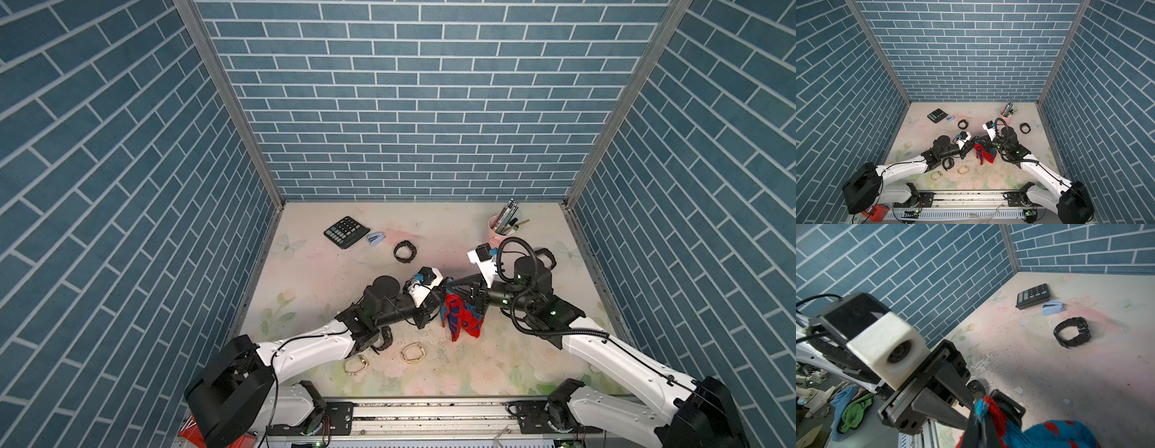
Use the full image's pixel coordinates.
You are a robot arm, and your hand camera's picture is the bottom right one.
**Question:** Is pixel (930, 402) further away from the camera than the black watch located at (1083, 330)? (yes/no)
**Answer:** no

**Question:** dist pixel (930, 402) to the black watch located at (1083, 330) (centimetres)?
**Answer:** 35.1 centimeters

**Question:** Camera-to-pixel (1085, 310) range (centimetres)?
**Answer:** 37.9 centimeters

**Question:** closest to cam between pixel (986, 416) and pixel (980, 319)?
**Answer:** pixel (986, 416)

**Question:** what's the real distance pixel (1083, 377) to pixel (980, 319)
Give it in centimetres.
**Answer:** 45.5 centimeters

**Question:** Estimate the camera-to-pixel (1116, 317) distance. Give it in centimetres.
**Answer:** 32.2 centimeters

